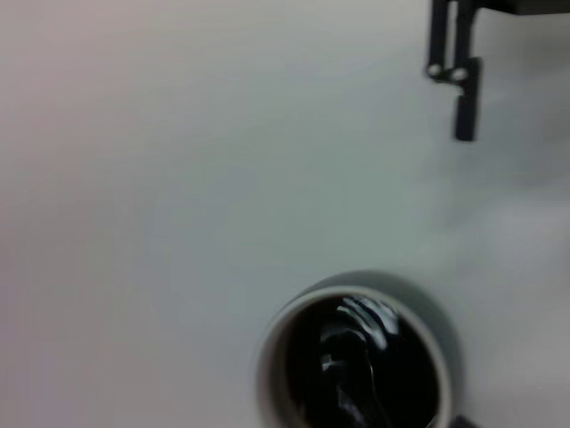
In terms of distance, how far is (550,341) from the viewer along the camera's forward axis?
239 millimetres

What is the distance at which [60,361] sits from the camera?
322 mm

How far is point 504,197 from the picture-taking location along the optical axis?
0.250 metres

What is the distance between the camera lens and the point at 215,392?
0.288m

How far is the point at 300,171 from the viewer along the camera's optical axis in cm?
28.1

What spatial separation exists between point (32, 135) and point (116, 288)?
0.113m

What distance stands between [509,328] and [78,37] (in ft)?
0.951

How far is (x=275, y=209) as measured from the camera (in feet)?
0.930

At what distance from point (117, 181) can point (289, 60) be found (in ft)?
0.398

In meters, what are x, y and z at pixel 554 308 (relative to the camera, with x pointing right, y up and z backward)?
(0.120, -0.040, -0.239)

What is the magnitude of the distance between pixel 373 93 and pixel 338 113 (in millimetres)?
20

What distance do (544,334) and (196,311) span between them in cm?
17.0

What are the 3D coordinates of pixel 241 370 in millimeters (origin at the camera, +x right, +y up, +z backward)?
(-19, -81, -285)

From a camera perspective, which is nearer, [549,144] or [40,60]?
[549,144]

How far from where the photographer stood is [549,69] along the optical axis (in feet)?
0.814

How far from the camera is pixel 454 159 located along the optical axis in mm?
258

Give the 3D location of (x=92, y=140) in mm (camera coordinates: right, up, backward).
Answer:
(-111, 45, -324)

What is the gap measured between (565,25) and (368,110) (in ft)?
0.309

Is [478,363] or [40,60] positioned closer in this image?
[478,363]

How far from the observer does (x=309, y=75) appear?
28.4 centimetres
